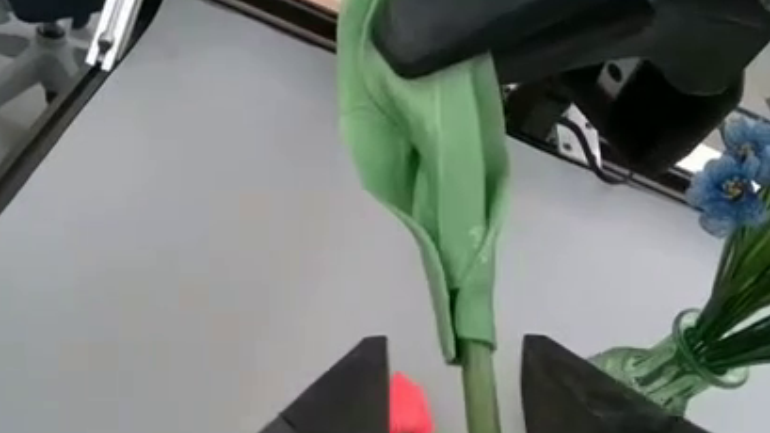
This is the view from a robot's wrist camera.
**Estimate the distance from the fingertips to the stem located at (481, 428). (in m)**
About 0.023 meters.

